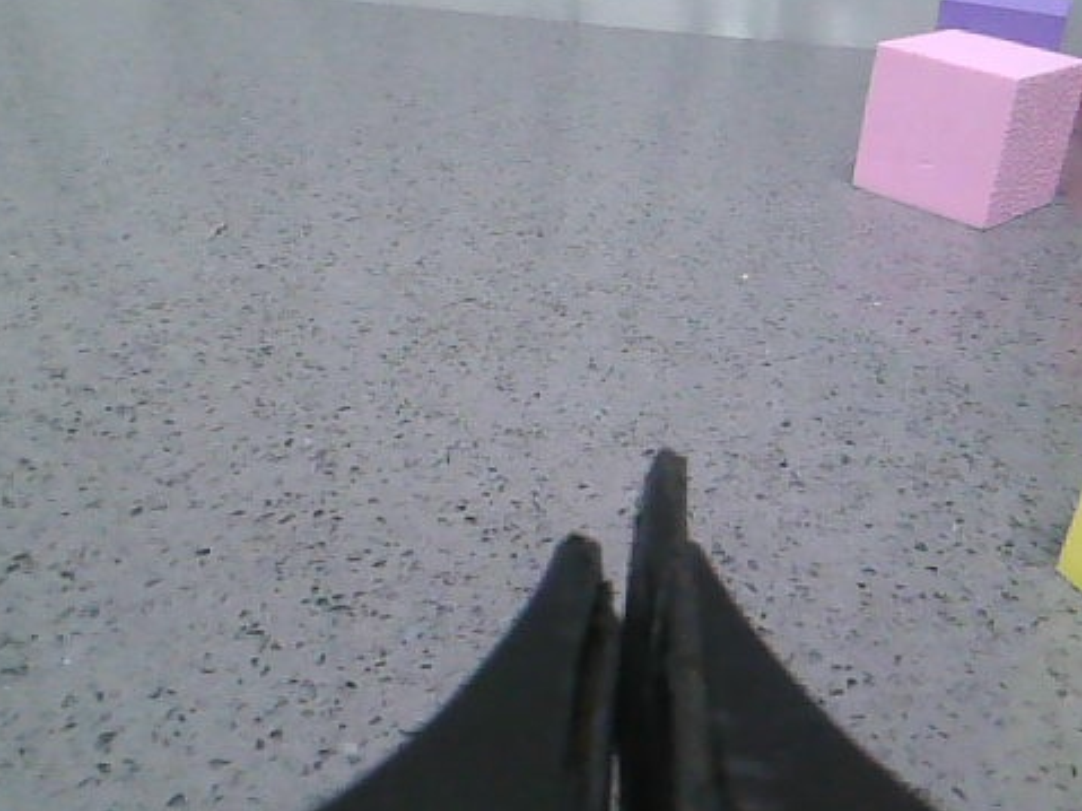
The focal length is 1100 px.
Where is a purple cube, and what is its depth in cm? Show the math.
Position in the image: (1024, 16)
Edge pixels: (943, 1), (1065, 25)
Apparent size = √((1065 − 943)² + (25 − 1)²) = 124 px
Actual size ≈ 5.9 cm
Distance = focal length × actual size ÷ apparent size = 1100 × 5.9 ÷ 124 = 52.3 cm
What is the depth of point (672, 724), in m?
0.087
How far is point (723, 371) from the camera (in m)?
0.315
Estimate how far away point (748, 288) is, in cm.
37.0
